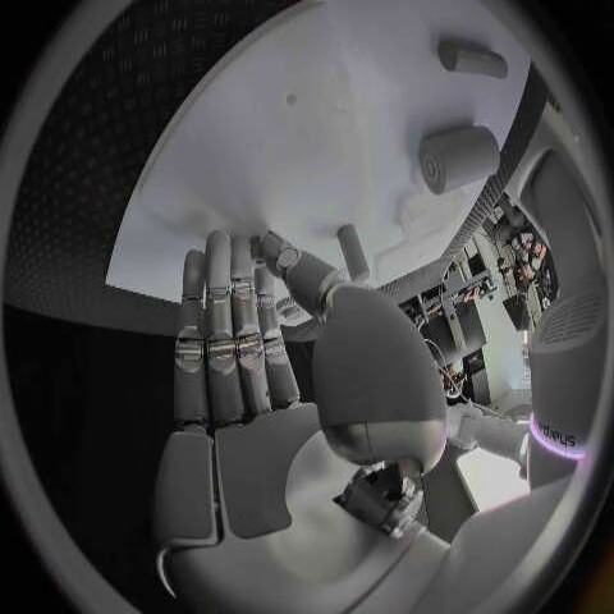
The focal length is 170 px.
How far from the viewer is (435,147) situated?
0.233 ft

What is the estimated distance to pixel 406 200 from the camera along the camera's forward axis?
0.432 ft

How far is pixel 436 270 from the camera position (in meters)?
0.409

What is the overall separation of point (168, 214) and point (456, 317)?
4.774 ft

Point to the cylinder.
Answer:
(457,159)

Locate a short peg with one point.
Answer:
[473, 58]

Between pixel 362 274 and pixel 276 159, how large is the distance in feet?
0.278

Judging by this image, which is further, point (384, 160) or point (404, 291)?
point (404, 291)

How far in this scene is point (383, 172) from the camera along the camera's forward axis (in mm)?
101

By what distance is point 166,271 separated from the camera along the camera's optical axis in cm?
12.9

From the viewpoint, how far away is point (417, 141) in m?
0.081

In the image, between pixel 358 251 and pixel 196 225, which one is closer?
pixel 196 225

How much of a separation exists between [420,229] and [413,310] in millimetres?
1435

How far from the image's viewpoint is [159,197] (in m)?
0.063

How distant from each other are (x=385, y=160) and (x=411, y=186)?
4.4 centimetres

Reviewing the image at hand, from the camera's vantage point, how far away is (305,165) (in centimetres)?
8.2

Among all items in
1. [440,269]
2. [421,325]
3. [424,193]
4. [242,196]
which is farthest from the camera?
[421,325]

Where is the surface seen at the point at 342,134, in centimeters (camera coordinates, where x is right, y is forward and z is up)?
(2.1, 7.2, 7.2)

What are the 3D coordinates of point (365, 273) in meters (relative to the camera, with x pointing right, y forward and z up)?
(0.047, 0.121, 0.019)
